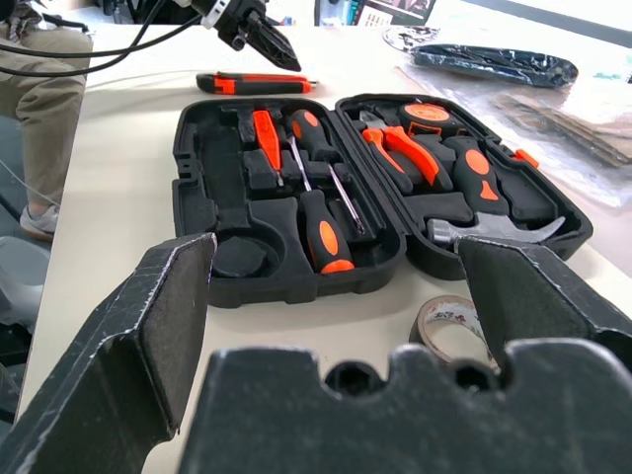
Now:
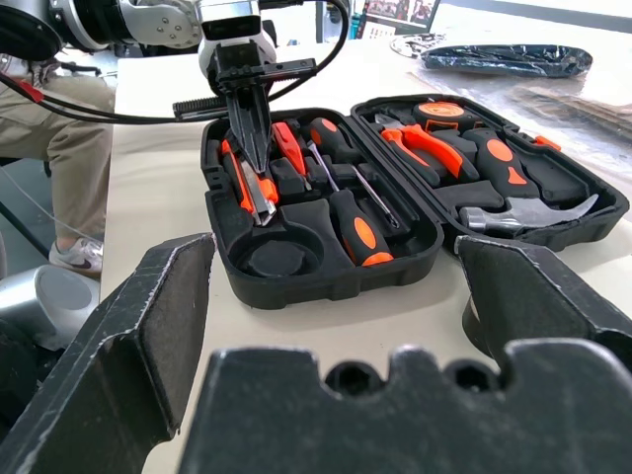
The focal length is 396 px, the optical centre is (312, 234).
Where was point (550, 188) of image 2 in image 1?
[520, 205]
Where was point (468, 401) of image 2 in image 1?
on the gripper
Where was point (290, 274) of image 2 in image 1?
[249, 273]
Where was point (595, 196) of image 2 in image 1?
[562, 218]
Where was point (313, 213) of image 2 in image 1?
[280, 212]
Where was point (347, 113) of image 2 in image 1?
[331, 107]
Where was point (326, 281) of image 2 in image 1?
[284, 287]
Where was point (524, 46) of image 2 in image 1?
[513, 52]
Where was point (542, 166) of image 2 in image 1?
[516, 182]
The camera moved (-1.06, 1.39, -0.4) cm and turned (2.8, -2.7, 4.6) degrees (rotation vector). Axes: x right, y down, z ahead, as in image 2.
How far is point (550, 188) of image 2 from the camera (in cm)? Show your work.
Match in image 1: (520, 205)
Lens distortion: small
Without the rotation = (520, 205) rotated by (-2.8, 2.7, -4.6) degrees = (541, 206)
Parallax in y = 206 - 188 = 18 px
Pixels from centre = 206 - 234 = -28 px
Depth = (focal length × move down - pixels from centre × move ahead) / parallax = (396 × 1.39 - (-28) × (-0.4)) / 18 = (550.44 - 11.2) / 18 = 539.24 / 18 = 30.0 cm
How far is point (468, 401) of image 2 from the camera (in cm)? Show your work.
Match in image 1: it moves with the camera, so can't triangulate
Estimated depth ≈ 4.5 cm
